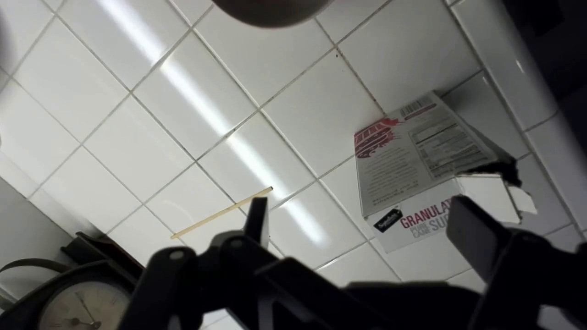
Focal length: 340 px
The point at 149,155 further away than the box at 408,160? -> yep
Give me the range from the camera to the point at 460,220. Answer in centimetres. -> Roughly 14.9 cm.
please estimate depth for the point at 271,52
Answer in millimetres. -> 361 mm from the camera.
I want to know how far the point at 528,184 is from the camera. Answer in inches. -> 15.0 in, roughly.
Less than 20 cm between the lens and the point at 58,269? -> nope
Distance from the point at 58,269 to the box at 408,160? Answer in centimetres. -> About 48.3 cm.
